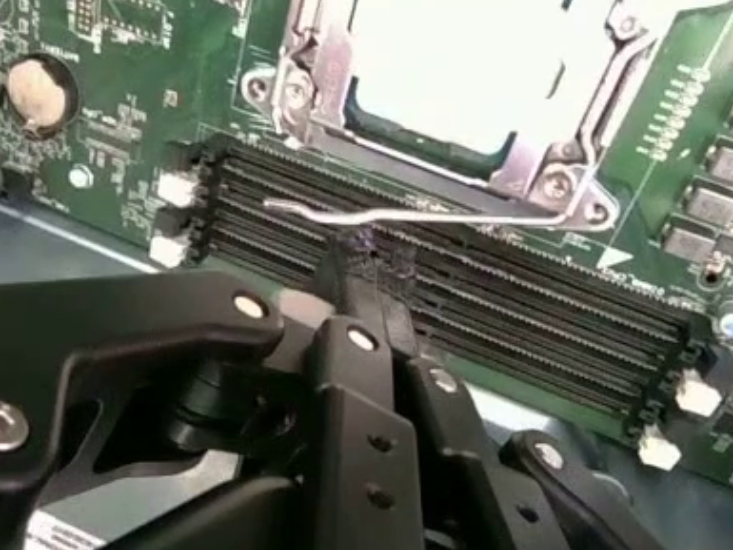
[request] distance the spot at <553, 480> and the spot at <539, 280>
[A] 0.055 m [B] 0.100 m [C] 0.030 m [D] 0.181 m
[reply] B
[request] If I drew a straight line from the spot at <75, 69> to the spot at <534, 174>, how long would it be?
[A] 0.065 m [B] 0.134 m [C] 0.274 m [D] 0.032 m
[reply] B
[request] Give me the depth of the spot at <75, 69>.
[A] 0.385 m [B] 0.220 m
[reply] B
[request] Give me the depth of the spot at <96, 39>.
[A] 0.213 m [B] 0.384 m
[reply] A
